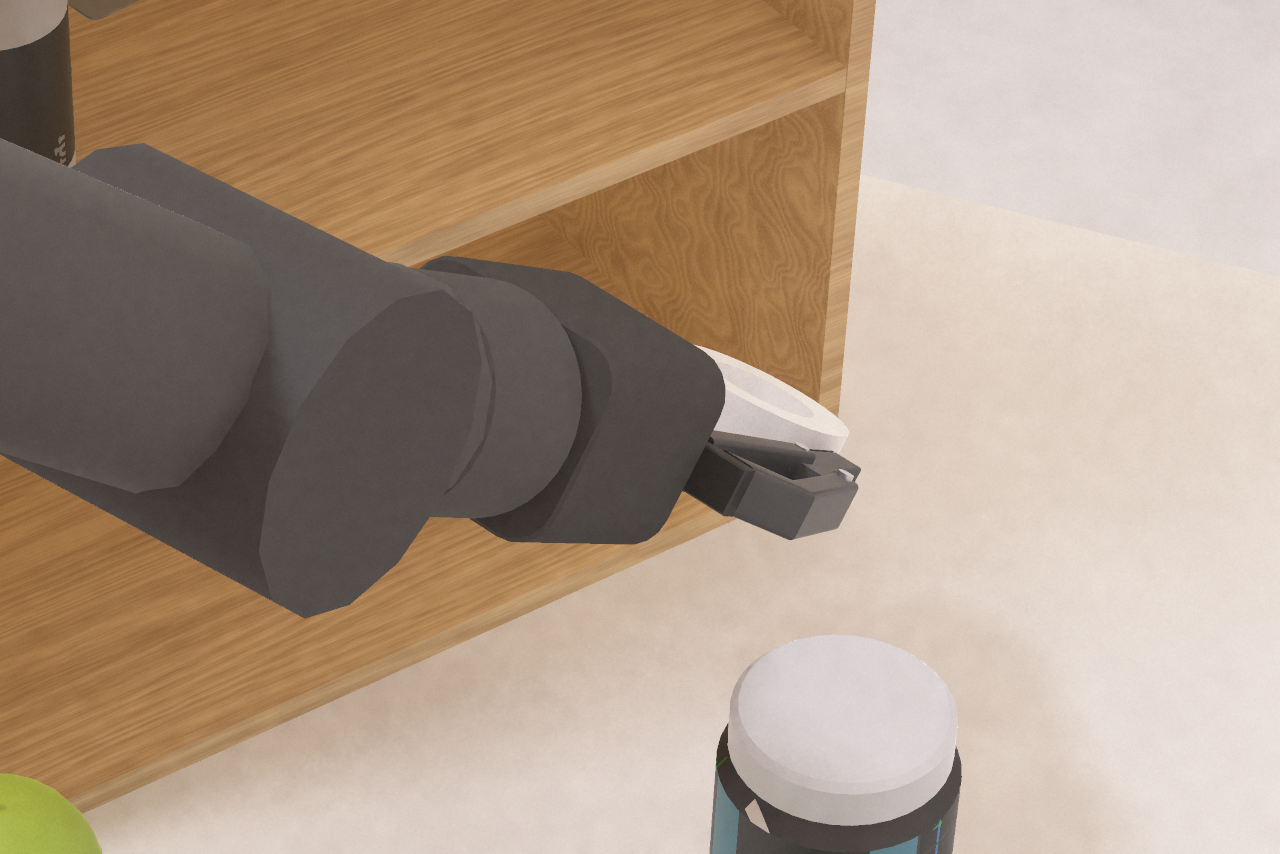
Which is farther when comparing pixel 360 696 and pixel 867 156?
pixel 867 156

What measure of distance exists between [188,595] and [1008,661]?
0.247 meters

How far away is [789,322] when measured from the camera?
1383 millimetres

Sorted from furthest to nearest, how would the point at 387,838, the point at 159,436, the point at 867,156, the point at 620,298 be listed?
the point at 867,156
the point at 620,298
the point at 387,838
the point at 159,436

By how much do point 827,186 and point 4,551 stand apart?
0.272 meters

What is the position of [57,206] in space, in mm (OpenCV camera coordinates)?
(-114, -43, 882)

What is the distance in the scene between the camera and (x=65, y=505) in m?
1.375

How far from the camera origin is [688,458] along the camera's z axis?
3.753ft

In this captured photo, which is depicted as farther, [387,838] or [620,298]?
[620,298]

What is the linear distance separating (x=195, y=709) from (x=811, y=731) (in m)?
0.252

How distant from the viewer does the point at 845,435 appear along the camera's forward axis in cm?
123.8

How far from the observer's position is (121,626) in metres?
1.334

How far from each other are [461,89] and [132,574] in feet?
0.608

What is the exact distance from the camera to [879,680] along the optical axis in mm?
1141

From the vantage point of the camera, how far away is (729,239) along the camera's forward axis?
139.5 cm

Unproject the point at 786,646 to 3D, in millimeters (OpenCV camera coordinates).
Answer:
(38, 56, 1149)

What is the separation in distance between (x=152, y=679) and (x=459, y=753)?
0.093 meters

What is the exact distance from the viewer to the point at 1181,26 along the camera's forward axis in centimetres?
309.6

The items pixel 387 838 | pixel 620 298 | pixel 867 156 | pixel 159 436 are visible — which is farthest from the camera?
pixel 867 156

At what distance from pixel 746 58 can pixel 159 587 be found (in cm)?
23.8

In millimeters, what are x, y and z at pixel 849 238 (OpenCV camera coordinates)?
(63, -57, 1349)

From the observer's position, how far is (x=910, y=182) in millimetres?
2948
